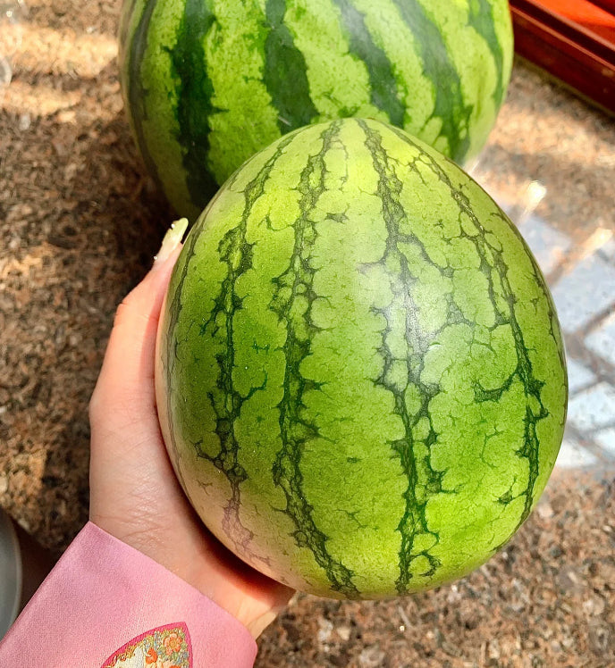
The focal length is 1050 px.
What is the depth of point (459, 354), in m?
0.332
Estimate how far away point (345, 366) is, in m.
0.329
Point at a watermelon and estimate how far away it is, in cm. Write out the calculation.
Pixel: (359, 365)
Endpoints: (327, 122), (391, 594)
Apparent size = sqrt((391 - 327)^2 + (594 - 122)^2) = 476 px
Physical size ≈ 15.5 cm
Distance from the camera = focal length * physical size / apparent size = 1050 * 15.5 / 476 = 34.2 cm
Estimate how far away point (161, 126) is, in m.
0.433
